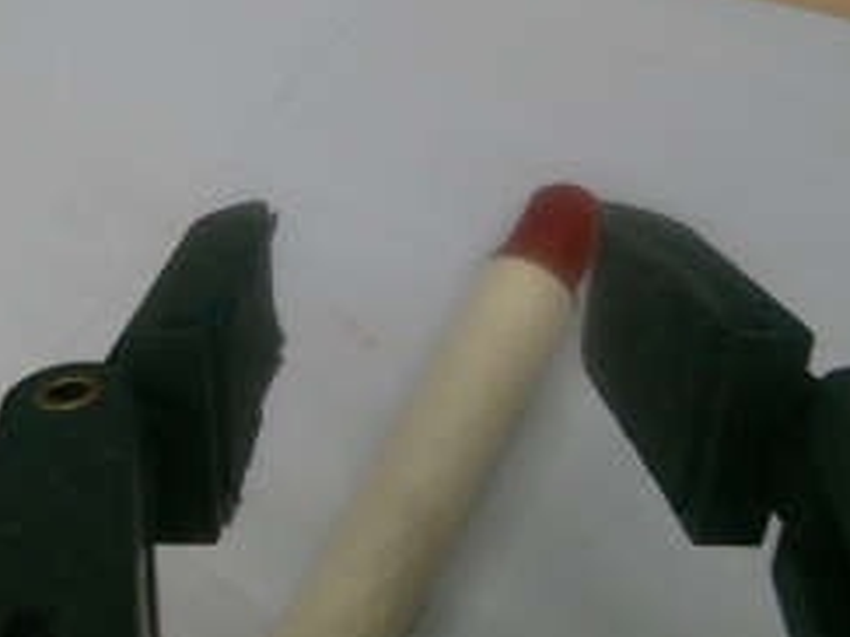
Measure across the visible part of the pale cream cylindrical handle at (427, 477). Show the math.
True span ≈ 1.9 cm
Edge pixels: (382, 451), (470, 502)
Span in the image = √((470 − 382)² + (502 − 451)²) = 102 px
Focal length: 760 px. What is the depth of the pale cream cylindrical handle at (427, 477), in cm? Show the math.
Distance = focal length × true span ÷ span in the image = 760 × 1.9 ÷ 102 = 14.2 cm
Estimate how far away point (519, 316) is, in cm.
16.3
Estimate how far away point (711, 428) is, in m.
0.075
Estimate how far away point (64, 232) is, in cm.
21.2
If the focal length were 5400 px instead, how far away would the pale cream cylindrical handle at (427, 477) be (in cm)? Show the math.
Distance = focal length × true span ÷ span in the image = 5400 × 1.9 ÷ 102 = 100.6 cm
